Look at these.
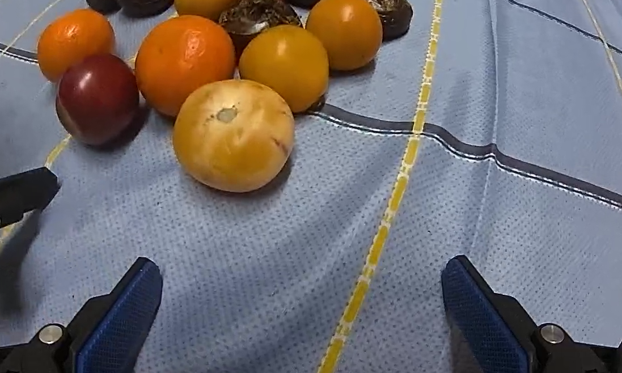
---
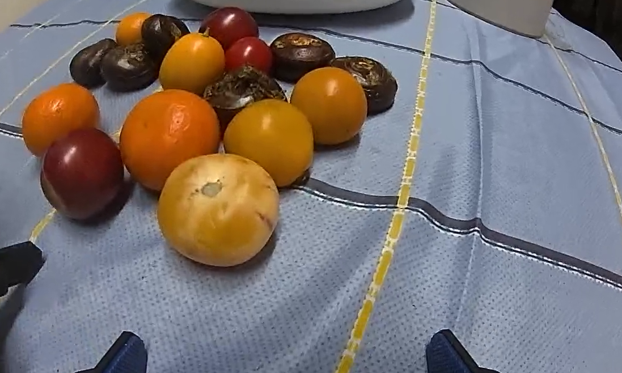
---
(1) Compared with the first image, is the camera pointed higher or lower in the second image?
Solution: higher
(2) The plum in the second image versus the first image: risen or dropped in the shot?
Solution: dropped
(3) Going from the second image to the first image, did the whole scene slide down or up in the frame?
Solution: up
